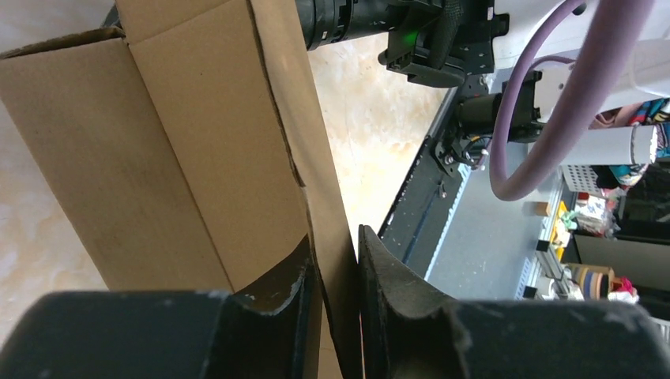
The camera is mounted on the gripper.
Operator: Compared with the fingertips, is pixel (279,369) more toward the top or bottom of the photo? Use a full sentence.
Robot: Pixel (279,369) is closer to the bottom edge than the fingertips.
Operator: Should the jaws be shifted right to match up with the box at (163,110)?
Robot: no
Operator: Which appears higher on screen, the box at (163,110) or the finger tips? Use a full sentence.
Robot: The box at (163,110) is higher in the image.
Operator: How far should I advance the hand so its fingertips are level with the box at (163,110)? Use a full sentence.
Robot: Ignoring sideways offset, the box at (163,110) is ahead of the fingertips along the gripper's pointing direction by 49 mm.
